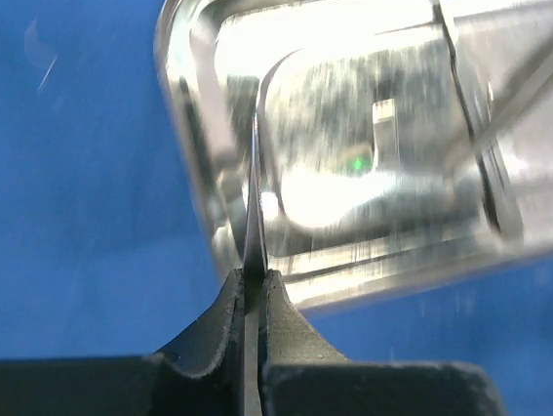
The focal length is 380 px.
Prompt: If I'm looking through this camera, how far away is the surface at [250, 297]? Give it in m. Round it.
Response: 0.11

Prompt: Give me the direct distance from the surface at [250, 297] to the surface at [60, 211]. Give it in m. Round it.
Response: 0.11

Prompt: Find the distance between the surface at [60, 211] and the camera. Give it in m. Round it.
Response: 0.17

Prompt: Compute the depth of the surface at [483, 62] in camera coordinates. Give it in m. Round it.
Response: 0.17

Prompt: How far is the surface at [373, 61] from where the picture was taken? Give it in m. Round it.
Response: 0.17

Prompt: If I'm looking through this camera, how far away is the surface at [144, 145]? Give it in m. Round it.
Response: 0.17

